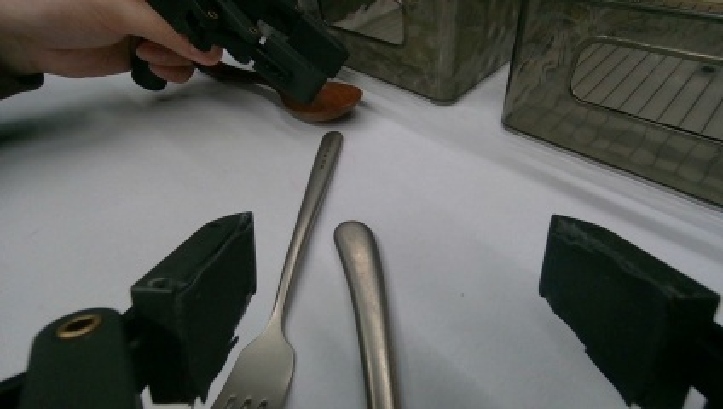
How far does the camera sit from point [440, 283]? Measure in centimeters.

Around 15.3 cm.

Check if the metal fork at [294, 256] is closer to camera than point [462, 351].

No.

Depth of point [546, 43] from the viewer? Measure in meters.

Around 0.177 m.

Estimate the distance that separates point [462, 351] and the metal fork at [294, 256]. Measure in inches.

Around 3.2 in.

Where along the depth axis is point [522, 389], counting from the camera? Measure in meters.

Around 0.122 m.

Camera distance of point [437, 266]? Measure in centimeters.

Around 15.9 cm.

